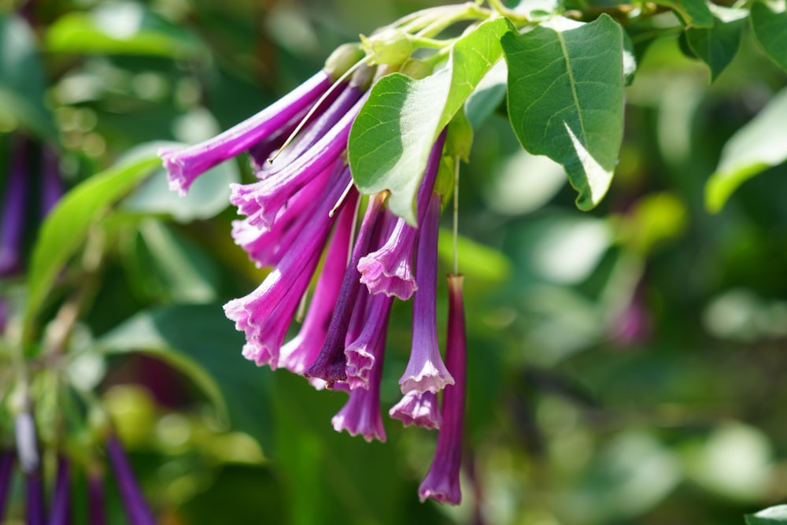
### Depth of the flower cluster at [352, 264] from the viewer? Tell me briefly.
Estimated at 24 cm.

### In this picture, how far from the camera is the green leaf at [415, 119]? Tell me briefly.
22 cm.

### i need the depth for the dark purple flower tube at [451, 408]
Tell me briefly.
Its depth is about 26 cm.

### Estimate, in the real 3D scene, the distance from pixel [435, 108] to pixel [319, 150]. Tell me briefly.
Somewhere around 3 cm.

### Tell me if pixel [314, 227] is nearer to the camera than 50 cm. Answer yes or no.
yes

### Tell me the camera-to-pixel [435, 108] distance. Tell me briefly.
Roughly 22 cm.

